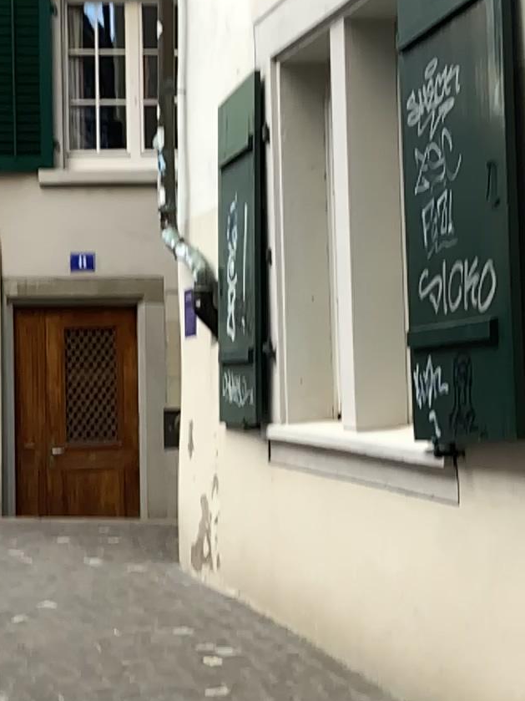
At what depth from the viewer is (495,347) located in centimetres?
398

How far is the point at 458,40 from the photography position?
413cm

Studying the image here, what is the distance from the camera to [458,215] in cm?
418

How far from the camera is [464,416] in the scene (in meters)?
4.19

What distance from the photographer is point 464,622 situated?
4378 millimetres
